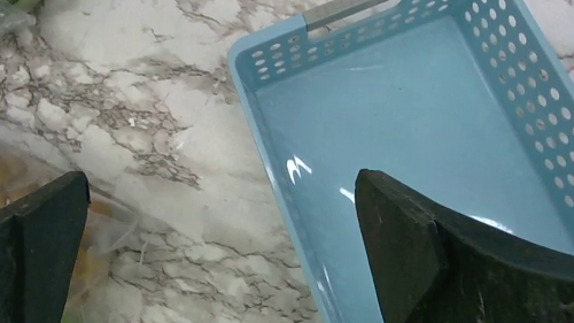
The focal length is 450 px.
jaw tip to the basket @ (444, 92) distance: 30.0 centimetres
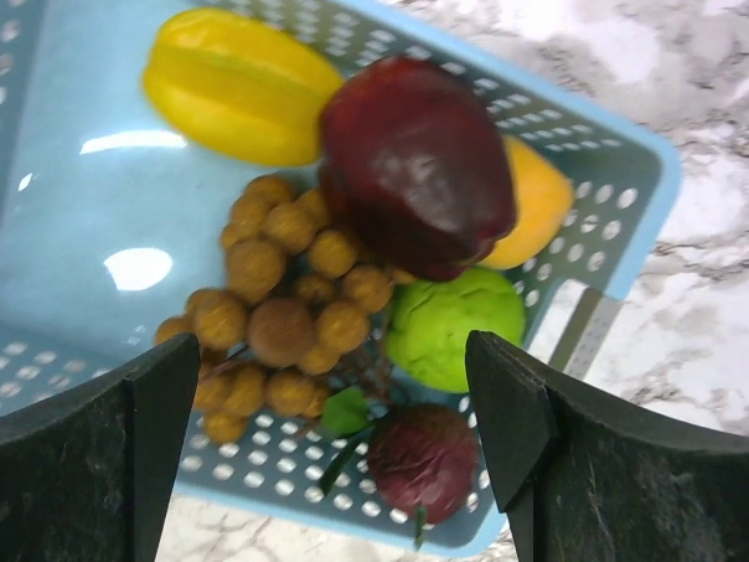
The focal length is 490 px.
jaw tip to the dark red fruit @ (417, 179) distance: 6.3 centimetres
